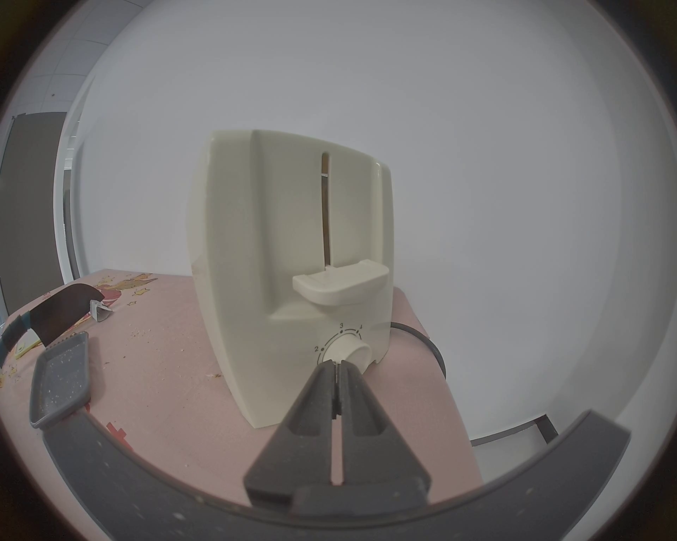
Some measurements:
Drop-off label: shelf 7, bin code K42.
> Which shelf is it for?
It's for shelf 7.
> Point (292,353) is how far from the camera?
Around 8.7 centimetres
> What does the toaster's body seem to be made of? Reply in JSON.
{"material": "plastic"}
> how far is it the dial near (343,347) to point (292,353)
Around 2.9 centimetres
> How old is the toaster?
Can't tell from a photo
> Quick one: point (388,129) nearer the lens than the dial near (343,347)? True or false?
False
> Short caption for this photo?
Cream toaster on a pink tabletop
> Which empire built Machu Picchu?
The Inca Empire built Machu Picchu in the 15th century.
